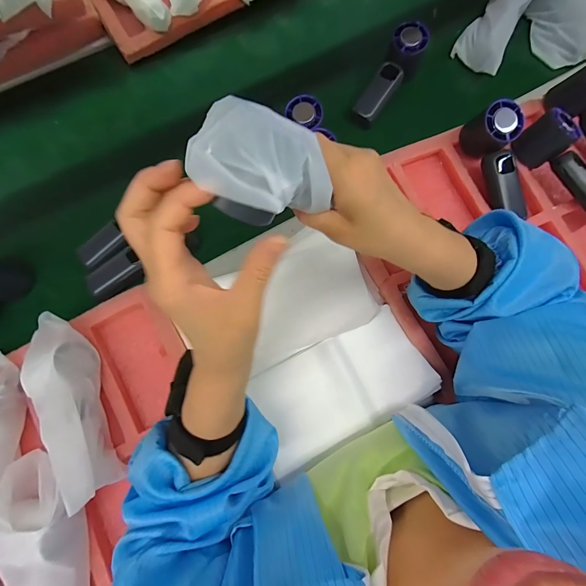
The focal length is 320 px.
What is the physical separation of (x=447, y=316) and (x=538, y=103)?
380 millimetres

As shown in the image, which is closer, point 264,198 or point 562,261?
point 264,198

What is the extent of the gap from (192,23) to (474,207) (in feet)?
1.687

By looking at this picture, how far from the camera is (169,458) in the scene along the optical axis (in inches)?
10.43

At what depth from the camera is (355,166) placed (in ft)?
0.754

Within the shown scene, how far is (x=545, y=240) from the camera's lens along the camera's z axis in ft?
1.034

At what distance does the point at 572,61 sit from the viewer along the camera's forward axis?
0.503m

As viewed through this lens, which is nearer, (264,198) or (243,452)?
(264,198)

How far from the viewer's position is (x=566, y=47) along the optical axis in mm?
504

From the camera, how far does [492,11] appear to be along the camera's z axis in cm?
48.6

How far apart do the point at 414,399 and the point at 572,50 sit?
0.608 metres

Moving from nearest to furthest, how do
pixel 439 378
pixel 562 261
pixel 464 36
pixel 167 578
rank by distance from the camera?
pixel 167 578 < pixel 562 261 < pixel 439 378 < pixel 464 36

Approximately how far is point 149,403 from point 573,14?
85.6 centimetres

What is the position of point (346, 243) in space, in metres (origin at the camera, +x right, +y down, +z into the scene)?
(0.044, -0.042, 0.265)

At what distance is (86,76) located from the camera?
54.0 centimetres

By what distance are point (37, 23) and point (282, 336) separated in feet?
1.773

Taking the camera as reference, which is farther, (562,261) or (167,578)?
(562,261)

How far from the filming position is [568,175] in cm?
41.4

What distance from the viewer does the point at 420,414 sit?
288mm

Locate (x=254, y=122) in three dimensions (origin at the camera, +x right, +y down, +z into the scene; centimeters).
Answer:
(-2.0, -8.7, 16.3)

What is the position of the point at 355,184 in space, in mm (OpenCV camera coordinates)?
(45, -79, 229)

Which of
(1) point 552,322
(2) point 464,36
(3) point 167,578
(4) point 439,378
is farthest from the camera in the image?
(2) point 464,36

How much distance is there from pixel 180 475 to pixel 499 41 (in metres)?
0.701
